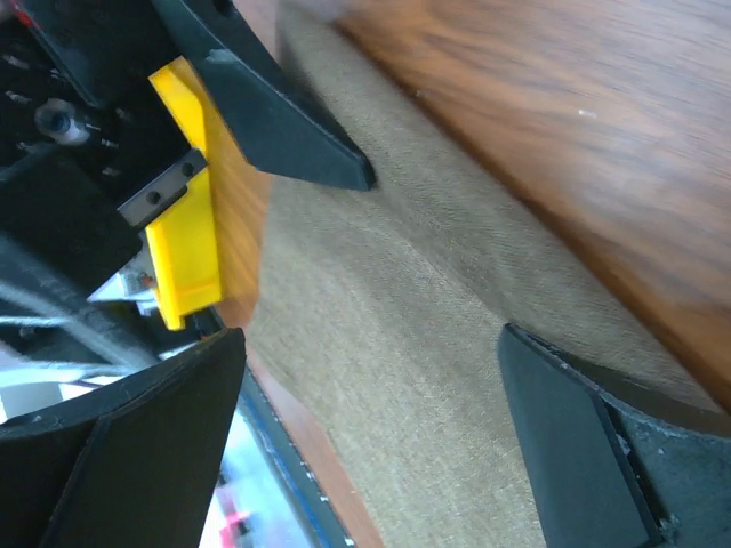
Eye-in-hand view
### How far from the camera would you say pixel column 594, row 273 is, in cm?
Maybe 12.0 centimetres.

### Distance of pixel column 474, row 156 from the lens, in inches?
The depth is 5.6 inches.

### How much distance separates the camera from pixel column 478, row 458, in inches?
Maybe 7.1 inches.

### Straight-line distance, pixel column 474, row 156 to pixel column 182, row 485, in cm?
Roughly 12.3 centimetres in a straight line.

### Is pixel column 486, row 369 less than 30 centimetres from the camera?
Yes.

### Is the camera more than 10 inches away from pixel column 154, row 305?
Yes.

